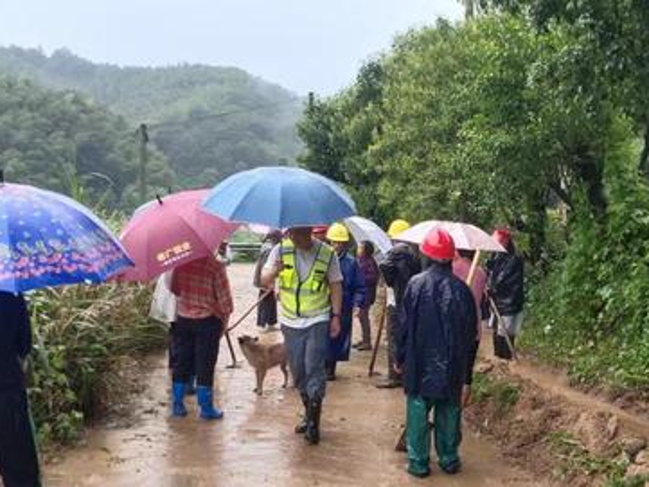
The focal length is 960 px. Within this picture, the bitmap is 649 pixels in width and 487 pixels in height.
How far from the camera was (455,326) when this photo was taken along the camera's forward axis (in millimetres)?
6309

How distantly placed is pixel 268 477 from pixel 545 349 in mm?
5603

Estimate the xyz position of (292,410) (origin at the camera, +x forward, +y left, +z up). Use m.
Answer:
(8.68, 0.29, -1.51)

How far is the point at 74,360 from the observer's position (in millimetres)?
7932

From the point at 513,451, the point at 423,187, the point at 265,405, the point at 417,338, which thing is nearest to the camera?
the point at 417,338

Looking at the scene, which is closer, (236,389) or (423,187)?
(236,389)

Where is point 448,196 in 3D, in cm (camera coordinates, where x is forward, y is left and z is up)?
(1796, -234, 88)

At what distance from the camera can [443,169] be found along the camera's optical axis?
17.2 meters

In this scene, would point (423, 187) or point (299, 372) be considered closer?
point (299, 372)

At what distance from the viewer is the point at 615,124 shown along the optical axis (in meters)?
12.1

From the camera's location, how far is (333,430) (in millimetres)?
7929

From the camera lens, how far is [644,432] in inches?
277

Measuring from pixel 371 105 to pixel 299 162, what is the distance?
28.9ft

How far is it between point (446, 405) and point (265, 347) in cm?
298

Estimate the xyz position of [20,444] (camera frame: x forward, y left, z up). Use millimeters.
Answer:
(4623, 1424, -947)

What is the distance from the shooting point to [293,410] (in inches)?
342

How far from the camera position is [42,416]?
7247mm

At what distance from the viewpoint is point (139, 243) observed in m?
7.42

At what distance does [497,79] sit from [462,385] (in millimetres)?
6118

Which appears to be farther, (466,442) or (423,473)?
(466,442)

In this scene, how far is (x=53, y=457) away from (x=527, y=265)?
10828 millimetres

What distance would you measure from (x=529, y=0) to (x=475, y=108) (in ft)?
19.5

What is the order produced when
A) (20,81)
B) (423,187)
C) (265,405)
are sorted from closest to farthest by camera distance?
(265,405)
(423,187)
(20,81)
